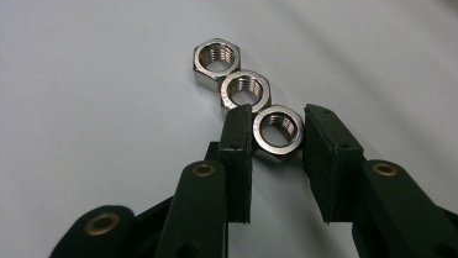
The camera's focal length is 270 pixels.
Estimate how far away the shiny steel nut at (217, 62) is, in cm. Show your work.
Actual size ≈ 2.3 cm
Endpoints: (217, 38), (217, 90)
Apparent size = 90 − 38 = 52 px
Depth = focal length × actual size ÷ apparent size = 270 × 2.3 ÷ 52 = 11.9 cm
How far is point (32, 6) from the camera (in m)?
0.137
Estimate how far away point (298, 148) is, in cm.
9.1
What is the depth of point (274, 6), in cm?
14.7
